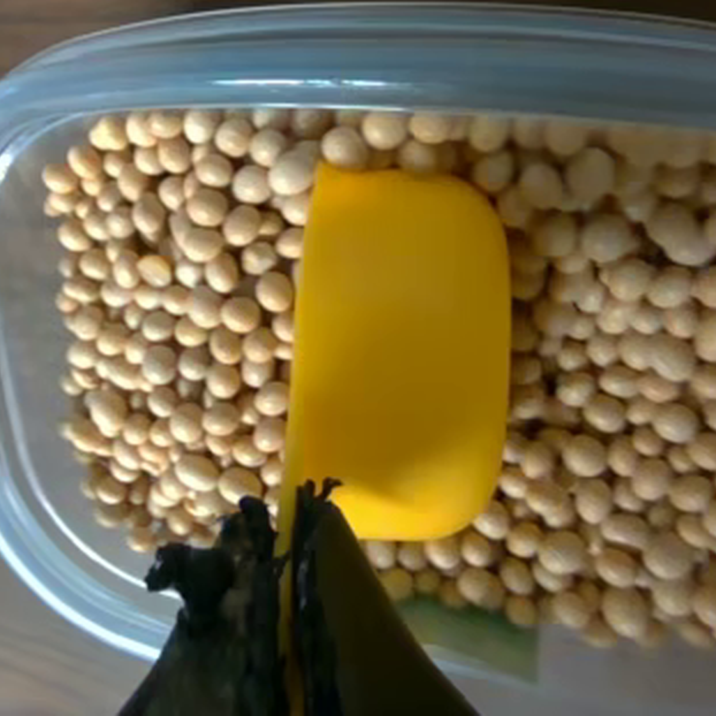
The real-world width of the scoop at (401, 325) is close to 32 millimetres.
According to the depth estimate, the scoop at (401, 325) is 108 millimetres from the camera.
